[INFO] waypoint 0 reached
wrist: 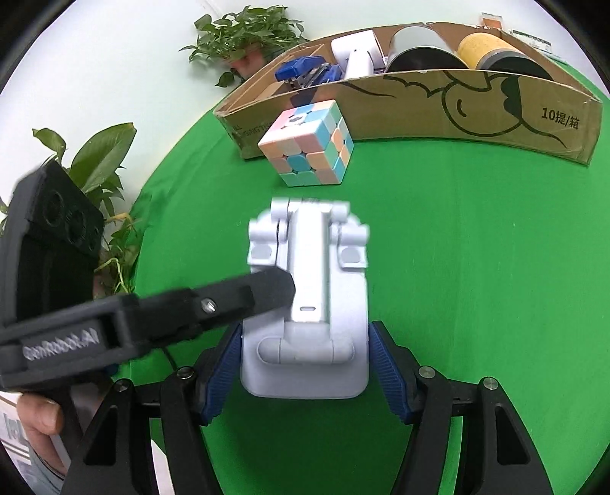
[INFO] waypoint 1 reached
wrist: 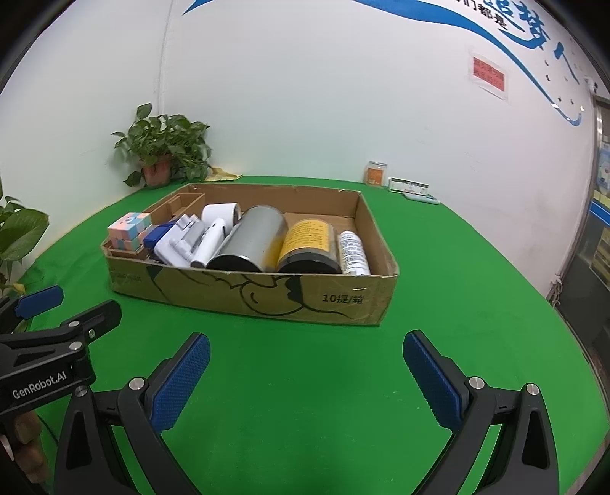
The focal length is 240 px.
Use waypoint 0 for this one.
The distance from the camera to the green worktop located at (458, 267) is 0.12 meters.
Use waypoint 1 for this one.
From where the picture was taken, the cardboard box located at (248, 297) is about 0.26 meters away.
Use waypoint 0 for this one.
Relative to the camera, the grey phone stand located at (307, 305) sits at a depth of 0.09 meters.
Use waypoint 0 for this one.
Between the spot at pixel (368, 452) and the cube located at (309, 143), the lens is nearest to the spot at pixel (368, 452).
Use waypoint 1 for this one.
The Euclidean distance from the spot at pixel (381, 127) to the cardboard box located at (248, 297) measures 0.94 meters.
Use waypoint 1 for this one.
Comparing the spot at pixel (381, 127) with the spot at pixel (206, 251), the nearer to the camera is the spot at pixel (206, 251).
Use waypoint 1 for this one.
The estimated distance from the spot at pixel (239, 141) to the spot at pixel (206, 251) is 0.85 meters.
